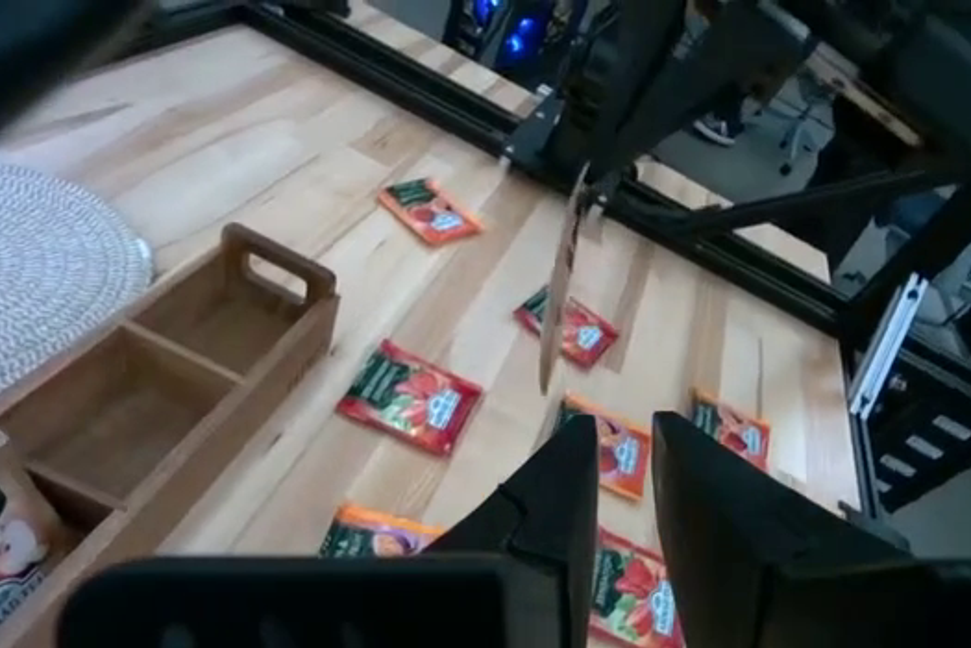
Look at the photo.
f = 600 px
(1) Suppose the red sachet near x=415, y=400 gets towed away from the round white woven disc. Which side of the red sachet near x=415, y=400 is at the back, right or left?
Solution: left
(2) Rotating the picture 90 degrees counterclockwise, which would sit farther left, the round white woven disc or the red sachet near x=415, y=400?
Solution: the round white woven disc
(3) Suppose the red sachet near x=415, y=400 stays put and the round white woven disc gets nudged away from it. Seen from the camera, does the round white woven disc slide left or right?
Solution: left
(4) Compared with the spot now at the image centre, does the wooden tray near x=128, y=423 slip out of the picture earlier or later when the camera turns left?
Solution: later
